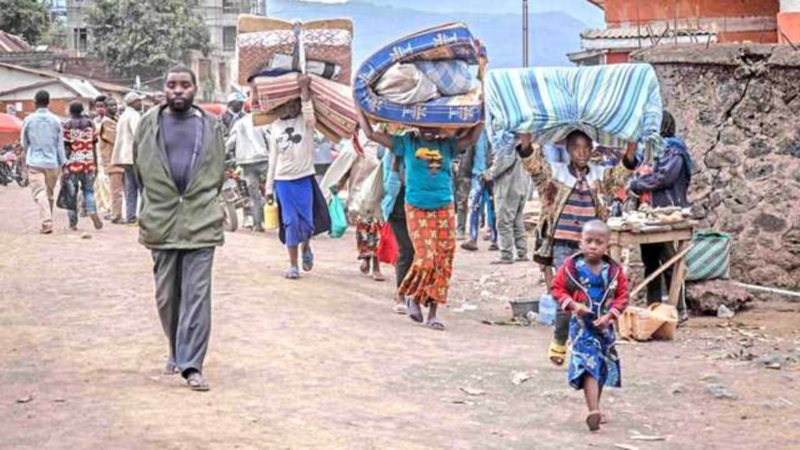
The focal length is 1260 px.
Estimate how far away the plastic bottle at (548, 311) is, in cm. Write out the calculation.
Edge pixels: (549, 293), (545, 324)
Actual span ≈ 26.2 cm
Apparent span = √((549 − 545)² + (324 − 293)²) = 31 px
Depth = focal length × actual span / apparent span = 1260 × 26.2 / 31 = 1064.9 cm
